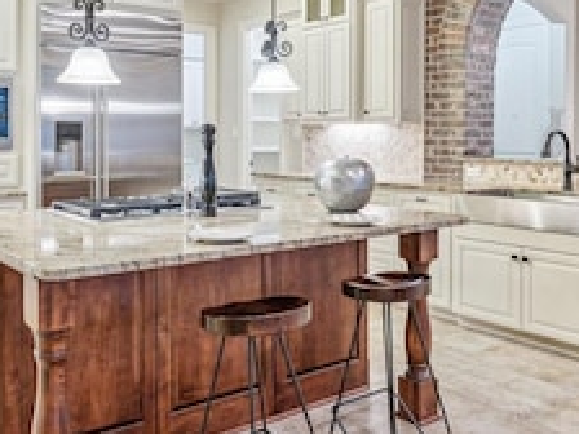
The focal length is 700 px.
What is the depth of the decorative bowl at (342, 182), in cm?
281.6
